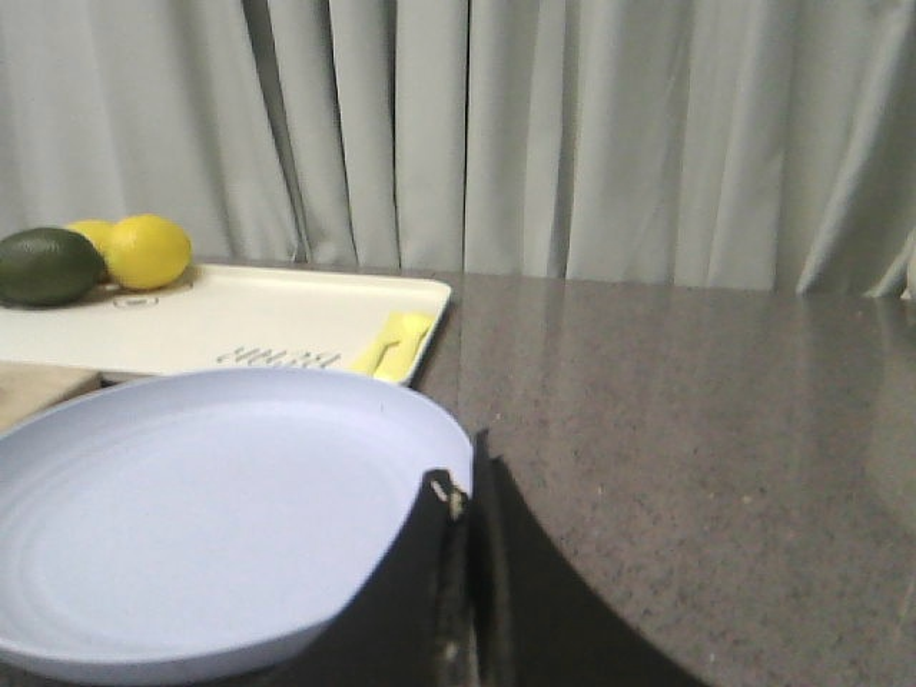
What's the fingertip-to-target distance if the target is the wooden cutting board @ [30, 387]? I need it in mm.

around 402 mm

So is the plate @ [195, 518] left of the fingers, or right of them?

left

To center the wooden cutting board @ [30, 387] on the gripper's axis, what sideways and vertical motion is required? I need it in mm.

258 mm to the left, 112 mm down

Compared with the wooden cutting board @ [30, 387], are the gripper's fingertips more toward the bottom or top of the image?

bottom

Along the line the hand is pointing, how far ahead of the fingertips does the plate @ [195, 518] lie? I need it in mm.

around 177 mm

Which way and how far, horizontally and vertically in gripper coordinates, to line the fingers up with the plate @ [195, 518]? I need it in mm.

123 mm to the left, 127 mm down

